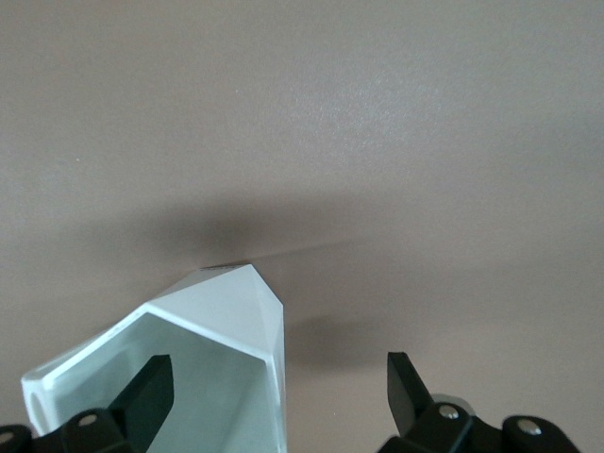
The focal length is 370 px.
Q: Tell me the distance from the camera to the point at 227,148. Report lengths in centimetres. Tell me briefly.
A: Estimated at 20.4 cm.
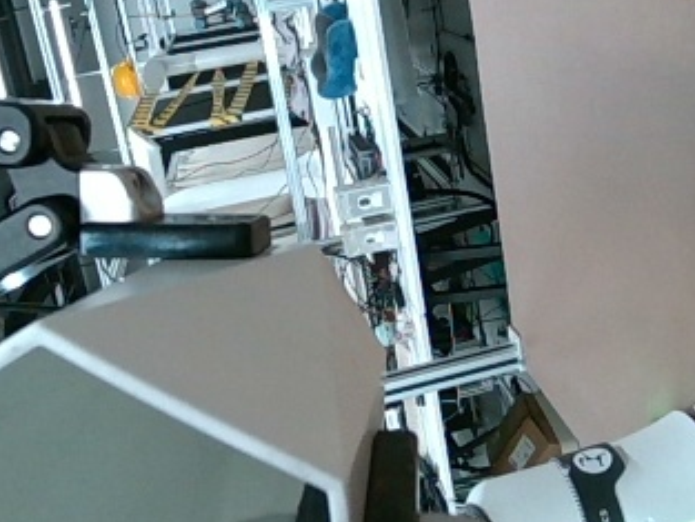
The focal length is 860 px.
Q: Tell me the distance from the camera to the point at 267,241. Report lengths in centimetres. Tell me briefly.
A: Estimated at 22.0 cm.
